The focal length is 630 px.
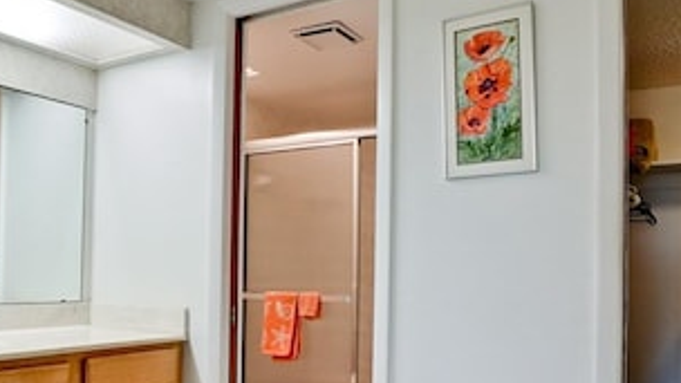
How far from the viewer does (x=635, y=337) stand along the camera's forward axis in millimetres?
3512

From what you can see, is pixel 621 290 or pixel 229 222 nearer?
pixel 621 290

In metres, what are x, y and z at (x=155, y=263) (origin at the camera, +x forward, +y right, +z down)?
(2.44, -0.72, 0.28)

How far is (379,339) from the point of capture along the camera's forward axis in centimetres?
194

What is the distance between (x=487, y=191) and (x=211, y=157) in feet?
3.39

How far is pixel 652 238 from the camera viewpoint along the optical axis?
3.55 metres

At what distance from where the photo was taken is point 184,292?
2.36 meters

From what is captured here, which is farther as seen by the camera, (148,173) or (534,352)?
(148,173)

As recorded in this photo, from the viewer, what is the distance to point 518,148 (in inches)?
70.2

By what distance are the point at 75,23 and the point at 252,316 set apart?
1.91m

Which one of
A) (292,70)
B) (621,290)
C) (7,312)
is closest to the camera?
(621,290)

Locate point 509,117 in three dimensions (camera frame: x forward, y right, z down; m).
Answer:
(1.81, 0.47, -0.20)

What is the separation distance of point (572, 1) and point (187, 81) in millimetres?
1387

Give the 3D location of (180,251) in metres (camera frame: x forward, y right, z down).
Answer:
(2.38, -0.60, 0.23)

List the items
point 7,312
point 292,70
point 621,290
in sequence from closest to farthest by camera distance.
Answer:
point 621,290
point 7,312
point 292,70

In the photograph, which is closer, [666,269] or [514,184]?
[514,184]

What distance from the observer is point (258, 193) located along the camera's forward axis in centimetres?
375

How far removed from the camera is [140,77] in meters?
2.58

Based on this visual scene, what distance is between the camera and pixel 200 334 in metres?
2.30

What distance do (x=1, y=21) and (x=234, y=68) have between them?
79 centimetres

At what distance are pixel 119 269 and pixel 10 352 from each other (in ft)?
2.64

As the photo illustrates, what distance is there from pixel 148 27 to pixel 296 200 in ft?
4.94

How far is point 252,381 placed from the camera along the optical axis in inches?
143
